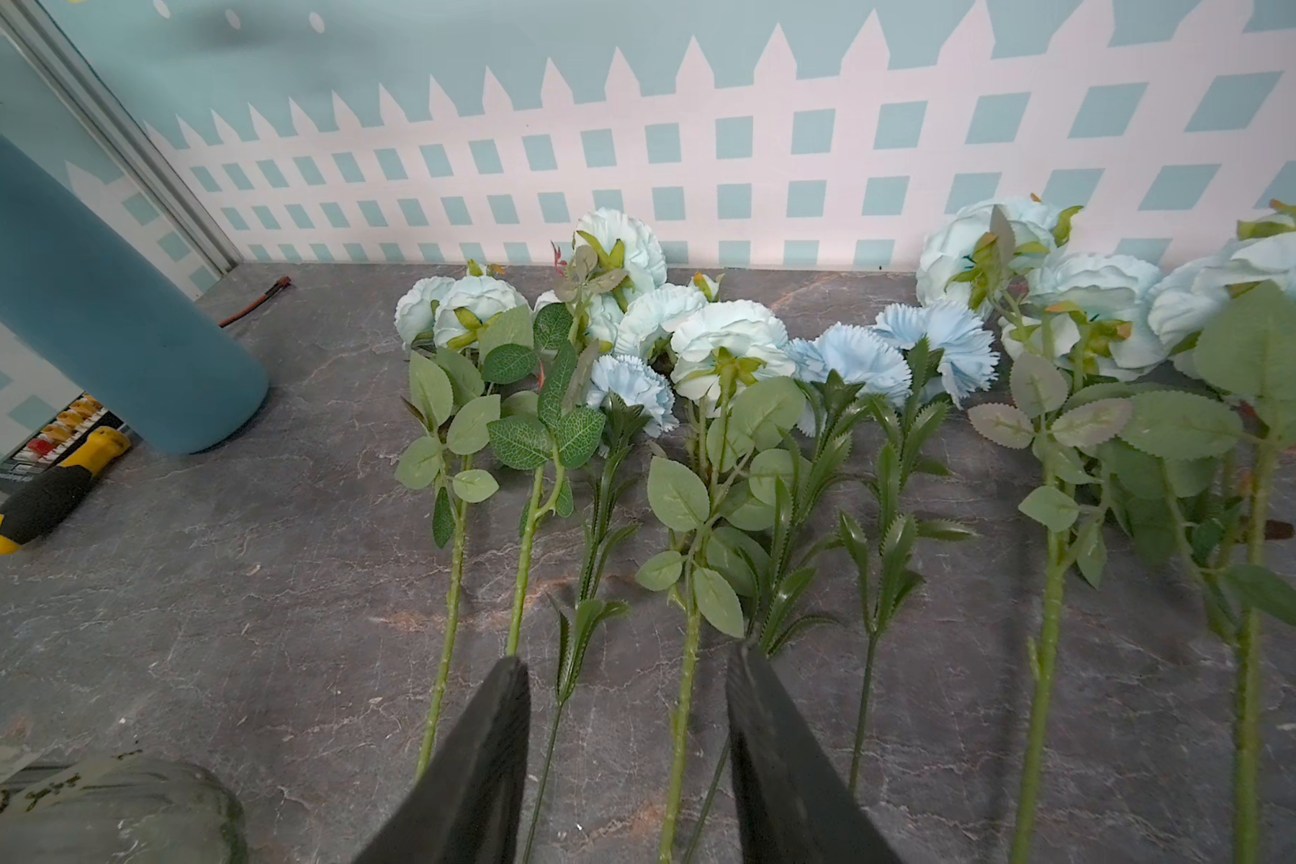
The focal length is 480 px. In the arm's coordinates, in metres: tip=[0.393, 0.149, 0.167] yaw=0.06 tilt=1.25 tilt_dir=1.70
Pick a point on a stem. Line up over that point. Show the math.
Stem: at (867, 679)
Going straight down, the gripper lands at: (689, 822)
Error right in the image: about 0.086 m
Error up in the image: about 0.047 m
Image right, in the arm's axes = (cos(yaw), sin(yaw)) = (cos(0.06), sin(0.06)) = (0.998, 0.060)
Image up, in the arm's axes = (-sin(yaw), cos(yaw)) = (-0.060, 0.998)
Move = error right * image right + error up * image up = 0.086 * (0.998, 0.060) + 0.047 * (-0.060, 0.998) = (0.083, 0.052) m
Goal = tip + move = (0.393, 0.149) + (0.083, 0.052) = (0.476, 0.201) m
Length of the move = sqrt(0.083^2 + 0.052^2) = 0.098 m
Lined up before moving (within 0.02 m)? 0.098 >= 0.02, so no
